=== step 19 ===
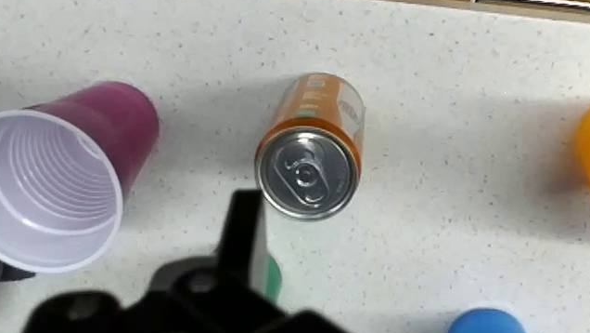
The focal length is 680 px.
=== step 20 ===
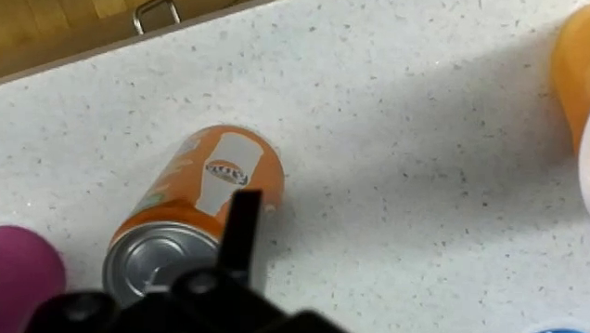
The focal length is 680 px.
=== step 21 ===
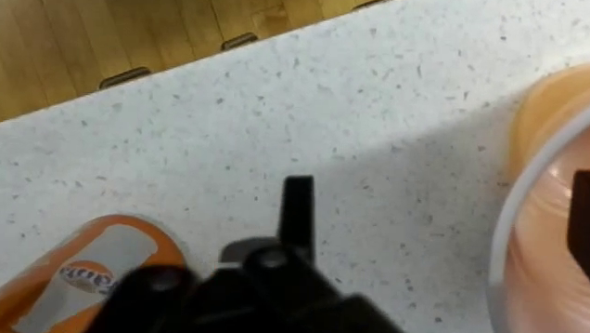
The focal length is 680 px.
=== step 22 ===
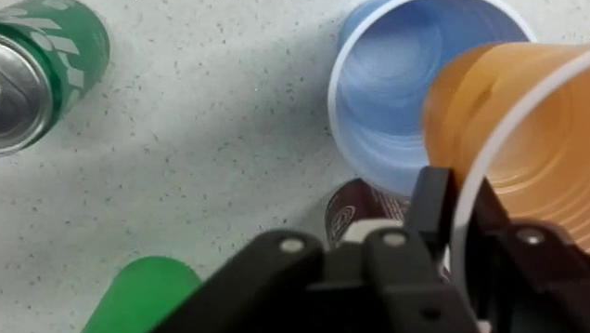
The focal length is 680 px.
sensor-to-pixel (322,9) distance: 38.4 centimeters
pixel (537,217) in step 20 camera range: 35.0 centimeters
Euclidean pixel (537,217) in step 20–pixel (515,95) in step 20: 6.7 centimeters
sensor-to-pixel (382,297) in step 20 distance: 37.8 centimeters
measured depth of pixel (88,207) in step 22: 42.3 centimeters
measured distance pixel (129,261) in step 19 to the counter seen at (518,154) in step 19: 29.1 centimeters
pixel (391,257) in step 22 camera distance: 12.0 centimeters
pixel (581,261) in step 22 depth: 12.0 centimeters
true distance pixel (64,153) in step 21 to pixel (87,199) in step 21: 2.2 centimeters
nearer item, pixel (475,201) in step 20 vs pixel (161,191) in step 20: pixel (161,191) in step 20
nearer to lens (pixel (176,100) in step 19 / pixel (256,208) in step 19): pixel (256,208) in step 19
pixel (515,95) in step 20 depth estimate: 33.0 centimeters
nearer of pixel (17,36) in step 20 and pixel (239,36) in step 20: pixel (239,36) in step 20
